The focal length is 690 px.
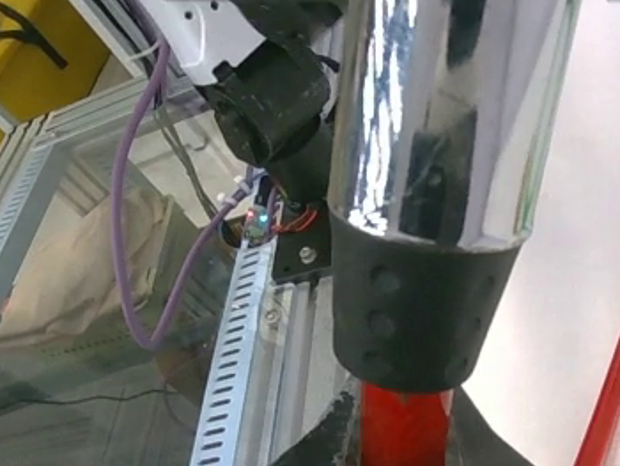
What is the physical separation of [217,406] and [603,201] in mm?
308

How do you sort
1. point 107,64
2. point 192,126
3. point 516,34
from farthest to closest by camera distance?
point 107,64, point 192,126, point 516,34

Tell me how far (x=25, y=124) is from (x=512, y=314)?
835mm

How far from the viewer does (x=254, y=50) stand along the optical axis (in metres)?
0.499

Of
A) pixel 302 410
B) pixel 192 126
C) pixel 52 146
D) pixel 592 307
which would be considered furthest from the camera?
pixel 52 146

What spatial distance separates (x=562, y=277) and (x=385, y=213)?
0.375 m

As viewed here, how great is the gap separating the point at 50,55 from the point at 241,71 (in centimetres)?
274.0

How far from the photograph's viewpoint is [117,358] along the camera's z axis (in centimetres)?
88.2

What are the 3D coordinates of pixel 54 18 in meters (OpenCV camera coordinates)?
(-1.021, -0.857, 3.069)

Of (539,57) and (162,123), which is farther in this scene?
(162,123)

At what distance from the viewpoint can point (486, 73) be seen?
0.076m

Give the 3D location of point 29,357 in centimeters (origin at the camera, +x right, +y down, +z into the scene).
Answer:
(-36.7, 16.6, 95.5)

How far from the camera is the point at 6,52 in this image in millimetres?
2835

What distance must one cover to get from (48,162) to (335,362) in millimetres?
605

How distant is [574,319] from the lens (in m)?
0.400

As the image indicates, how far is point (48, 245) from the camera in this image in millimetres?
1137

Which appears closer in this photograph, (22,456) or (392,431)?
(392,431)

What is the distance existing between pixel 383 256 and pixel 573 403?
0.325m

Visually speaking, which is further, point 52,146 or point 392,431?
point 52,146

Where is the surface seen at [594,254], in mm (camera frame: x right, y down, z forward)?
(183, 13, 426)

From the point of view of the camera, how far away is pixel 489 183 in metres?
0.081

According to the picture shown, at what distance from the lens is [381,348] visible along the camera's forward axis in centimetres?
9.4

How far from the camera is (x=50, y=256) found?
1.111 metres
